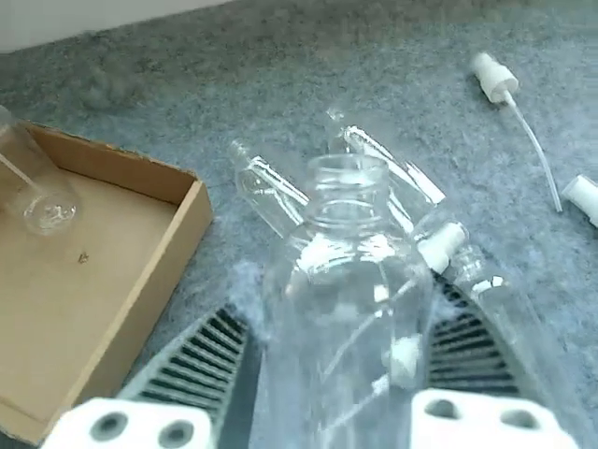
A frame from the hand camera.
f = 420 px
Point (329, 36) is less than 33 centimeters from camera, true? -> Nope
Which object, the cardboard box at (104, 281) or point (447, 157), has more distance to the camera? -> point (447, 157)
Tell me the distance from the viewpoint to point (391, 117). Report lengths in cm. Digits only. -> 36.0
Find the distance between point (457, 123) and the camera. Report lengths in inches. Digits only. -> 14.1
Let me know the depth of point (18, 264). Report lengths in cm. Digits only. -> 28.2
